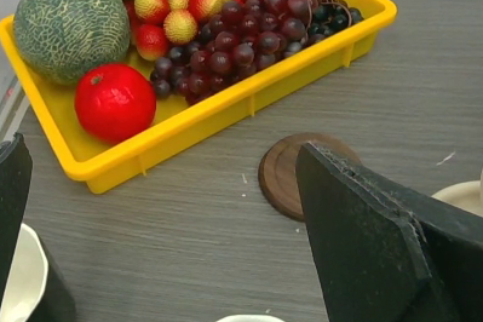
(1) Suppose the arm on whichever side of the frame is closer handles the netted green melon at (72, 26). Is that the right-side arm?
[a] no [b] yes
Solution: a
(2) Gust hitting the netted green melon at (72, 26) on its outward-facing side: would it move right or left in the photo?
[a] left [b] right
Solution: b
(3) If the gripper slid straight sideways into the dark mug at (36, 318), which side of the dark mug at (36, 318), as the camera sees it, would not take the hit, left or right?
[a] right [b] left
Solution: b
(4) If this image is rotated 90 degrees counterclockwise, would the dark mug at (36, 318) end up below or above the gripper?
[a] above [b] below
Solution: b
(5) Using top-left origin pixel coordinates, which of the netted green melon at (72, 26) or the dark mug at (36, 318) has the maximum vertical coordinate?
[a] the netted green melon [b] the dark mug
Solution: b
